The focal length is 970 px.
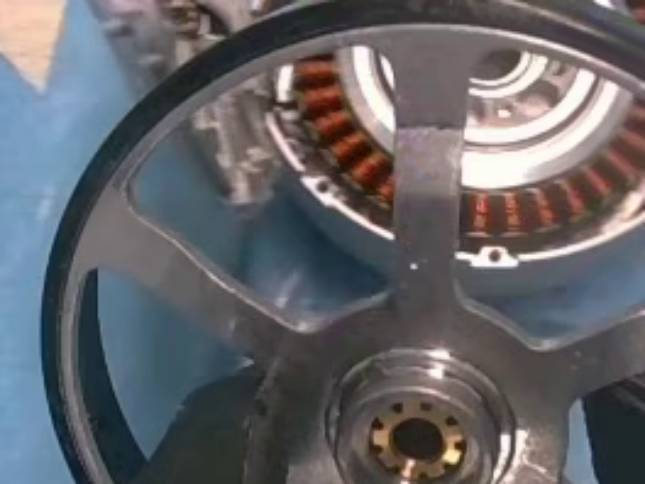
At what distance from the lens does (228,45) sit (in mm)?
94

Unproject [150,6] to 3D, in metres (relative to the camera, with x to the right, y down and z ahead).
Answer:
(-0.017, -0.023, 0.098)

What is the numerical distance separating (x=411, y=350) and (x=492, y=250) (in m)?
0.085

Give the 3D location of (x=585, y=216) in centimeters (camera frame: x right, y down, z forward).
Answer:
(4.9, -0.4, 18.0)

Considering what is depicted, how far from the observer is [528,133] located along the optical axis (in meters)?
0.187

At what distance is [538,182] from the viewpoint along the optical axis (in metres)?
0.183

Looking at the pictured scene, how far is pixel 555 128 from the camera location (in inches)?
7.37

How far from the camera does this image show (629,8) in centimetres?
19.6

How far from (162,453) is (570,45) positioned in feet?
0.165

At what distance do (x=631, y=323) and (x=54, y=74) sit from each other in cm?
16.8

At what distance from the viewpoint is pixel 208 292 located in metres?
0.098

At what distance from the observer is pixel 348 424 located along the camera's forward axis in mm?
95

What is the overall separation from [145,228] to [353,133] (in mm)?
95

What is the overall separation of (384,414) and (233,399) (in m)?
0.015

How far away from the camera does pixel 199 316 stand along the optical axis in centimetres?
9.9

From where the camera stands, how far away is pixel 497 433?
0.307 ft

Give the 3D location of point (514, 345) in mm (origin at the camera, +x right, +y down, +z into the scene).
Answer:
(19, 10, 94)
